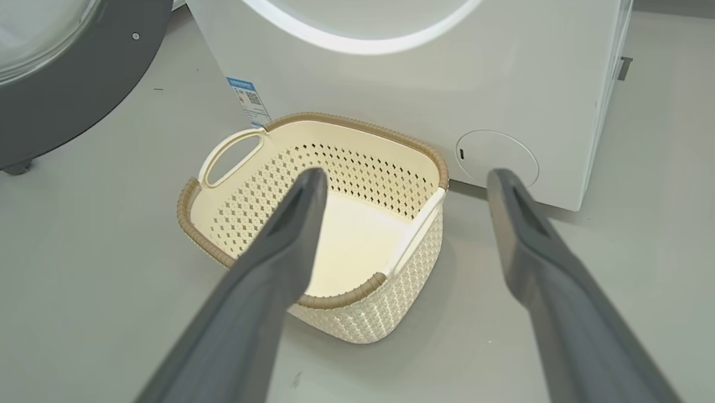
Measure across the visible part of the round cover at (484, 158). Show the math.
Physical span ≈ 10.3 cm
Edges: (456, 158), (535, 158)
Span in the image = 535 − 456 = 79 px
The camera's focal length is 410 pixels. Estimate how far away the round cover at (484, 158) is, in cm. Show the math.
Depth = focal length × physical span / span in the image = 410 × 10.3 / 79 = 53.5 cm
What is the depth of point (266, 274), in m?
0.079
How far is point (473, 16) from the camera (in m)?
0.408
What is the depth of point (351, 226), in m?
0.601
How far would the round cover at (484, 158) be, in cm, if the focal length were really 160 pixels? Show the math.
Depth = focal length × physical span / span in the image = 160 × 10.3 / 79 = 20.9 cm
